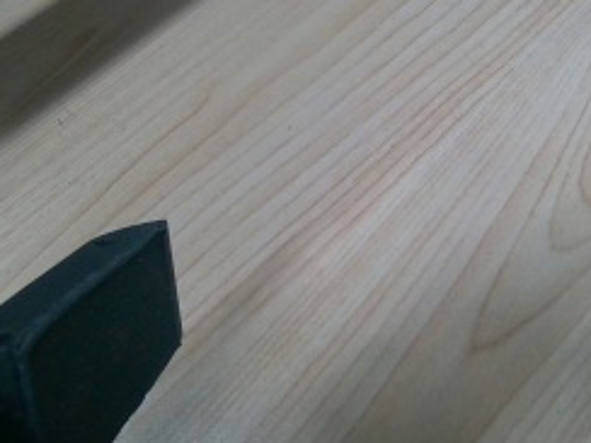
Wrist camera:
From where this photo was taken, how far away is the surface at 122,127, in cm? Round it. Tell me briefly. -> Measured from the camera, the surface at 122,127 is 22cm away.
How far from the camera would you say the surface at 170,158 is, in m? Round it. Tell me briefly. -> Along the camera's viewing axis, the surface at 170,158 is 0.20m out.
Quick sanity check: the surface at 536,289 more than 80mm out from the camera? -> Yes
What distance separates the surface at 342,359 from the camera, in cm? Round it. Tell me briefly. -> The surface at 342,359 is at a depth of 14cm.
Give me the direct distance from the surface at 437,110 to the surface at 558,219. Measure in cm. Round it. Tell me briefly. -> The segment joining the surface at 437,110 and the surface at 558,219 has a length of 6cm.
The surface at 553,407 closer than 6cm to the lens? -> No
